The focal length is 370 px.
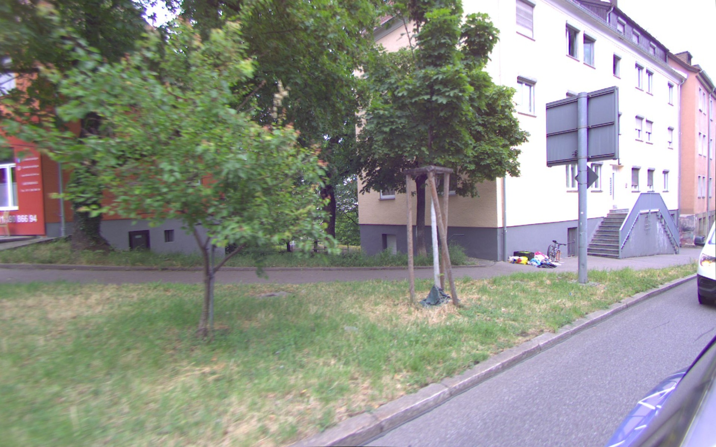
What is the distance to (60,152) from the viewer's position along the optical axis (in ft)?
9.83

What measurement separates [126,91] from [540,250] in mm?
13316

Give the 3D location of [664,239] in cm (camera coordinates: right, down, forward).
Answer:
(1594, 101, 1898)

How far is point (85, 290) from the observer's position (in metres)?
6.35

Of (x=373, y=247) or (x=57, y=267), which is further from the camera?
(x=373, y=247)

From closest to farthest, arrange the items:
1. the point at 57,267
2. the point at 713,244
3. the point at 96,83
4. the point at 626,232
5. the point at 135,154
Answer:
the point at 96,83
the point at 135,154
the point at 713,244
the point at 57,267
the point at 626,232

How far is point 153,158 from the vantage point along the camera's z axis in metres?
3.24

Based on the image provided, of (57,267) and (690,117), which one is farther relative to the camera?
(690,117)

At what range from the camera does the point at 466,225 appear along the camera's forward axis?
13.7 m

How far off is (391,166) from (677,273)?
8.61 m

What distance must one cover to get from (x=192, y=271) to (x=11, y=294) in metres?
3.52

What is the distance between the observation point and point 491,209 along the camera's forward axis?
12.7 m

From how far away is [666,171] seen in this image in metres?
23.2

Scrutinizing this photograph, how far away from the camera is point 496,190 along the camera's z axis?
1253cm

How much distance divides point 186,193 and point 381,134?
304cm

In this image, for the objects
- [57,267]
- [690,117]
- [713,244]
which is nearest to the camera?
[713,244]

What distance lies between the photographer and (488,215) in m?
12.8

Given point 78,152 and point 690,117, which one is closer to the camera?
point 78,152

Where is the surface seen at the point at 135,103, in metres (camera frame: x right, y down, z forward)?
(-1.86, -0.95, 3.16)

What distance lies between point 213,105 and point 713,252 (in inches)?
354

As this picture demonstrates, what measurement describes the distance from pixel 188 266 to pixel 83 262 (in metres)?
2.50

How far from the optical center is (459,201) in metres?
13.8

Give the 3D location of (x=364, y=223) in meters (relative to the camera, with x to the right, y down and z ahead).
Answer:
(0.59, 0.22, 18.61)
